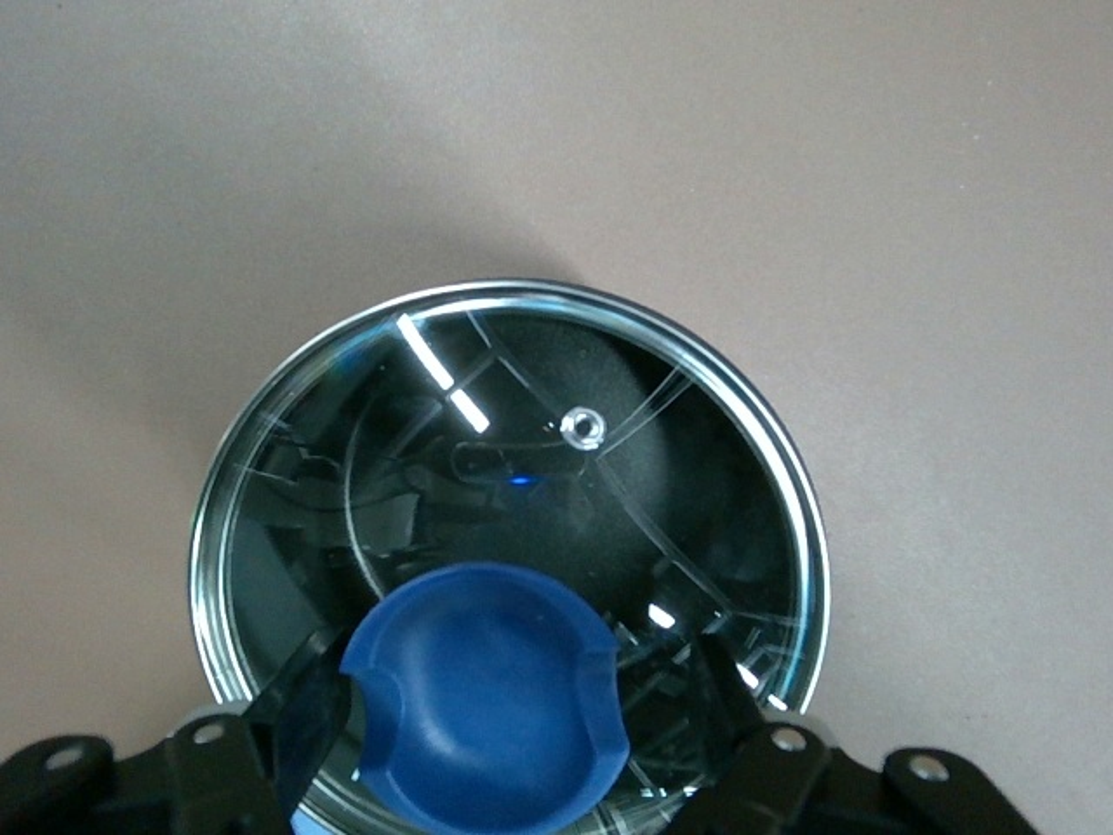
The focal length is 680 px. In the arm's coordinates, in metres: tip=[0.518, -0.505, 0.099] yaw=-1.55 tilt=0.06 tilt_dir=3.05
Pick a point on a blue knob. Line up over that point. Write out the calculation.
Blue knob: pixel (489, 698)
Spot straight below the gripper: (519, 679)
Error right in the picture: about -0.005 m
Error up in the picture: about 0.008 m (as if seen from straight overhead; perspective puts the point's pixel below the landing spot)
Picture right, in the arm's axes = (cos(yaw), sin(yaw)) = (cos(-1.55), sin(-1.55)) = (0.021, -1.000)
Picture up, in the arm's axes = (-sin(yaw), cos(yaw)) = (1.000, 0.021)
Move = error right * picture right + error up * picture up = -0.005 * (0.021, -1.000) + 0.008 * (1.000, 0.021) = (0.008, 0.005) m
Goal = tip + move = (0.518, -0.505) + (0.008, 0.005) = (0.526, -0.500) m
Length of the move = sqrt(0.008^2 + 0.005^2) = 0.009 m
Already lined up (within 0.02 m)? 0.009 < 0.02, so yes
